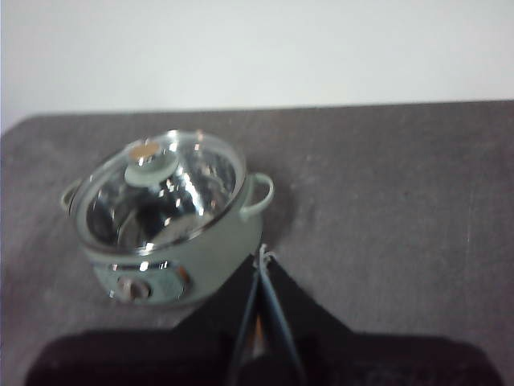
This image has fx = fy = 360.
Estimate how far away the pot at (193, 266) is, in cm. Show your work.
Physical size ≈ 22.2 cm
Opposite edges: (94, 271), (245, 167)
Size in pixels = √((245 - 94)² + (271 - 167)²) = 183 px
Depth = focal length · physical size / size in pixels = 360 · 22.2 / 183 = 43.7 cm
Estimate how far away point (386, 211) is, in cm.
55.9
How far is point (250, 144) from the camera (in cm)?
75.0
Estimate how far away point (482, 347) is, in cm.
39.6
